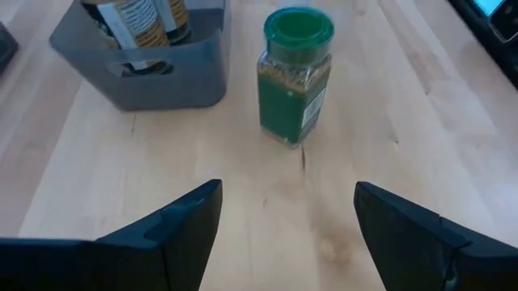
From the camera's view, the hand is located, with respect to the round green lid located at (x=299, y=28), on the left.
In the camera's frame, moving the round green lid located at (x=299, y=28) to where the green-lidded jar located at (x=294, y=64) is takes 4 millimeters to the left, 23 millimeters down and 2 millimeters back.
